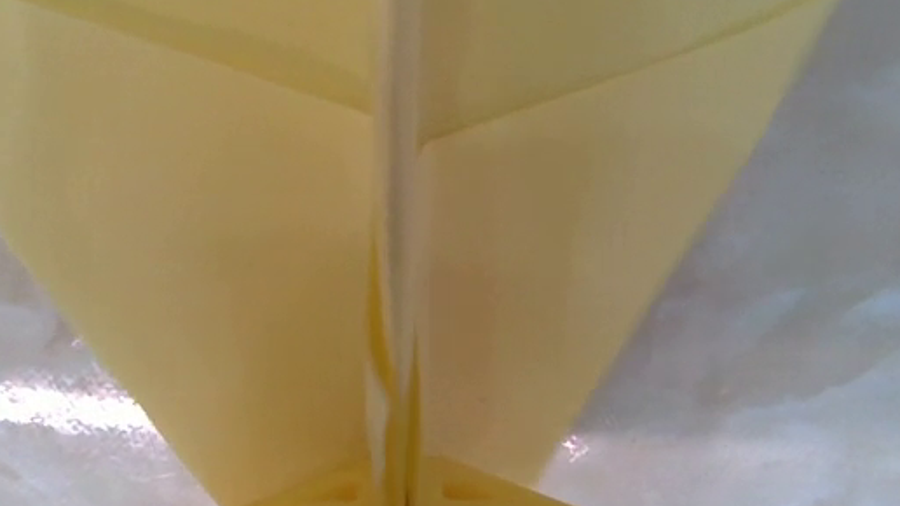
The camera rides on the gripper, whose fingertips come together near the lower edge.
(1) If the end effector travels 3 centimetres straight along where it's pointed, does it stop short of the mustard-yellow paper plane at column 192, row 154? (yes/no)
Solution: No.
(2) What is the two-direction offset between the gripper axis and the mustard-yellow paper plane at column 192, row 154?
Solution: The gripper should go 2.7 centimetres left and 4.2 centimetres up.
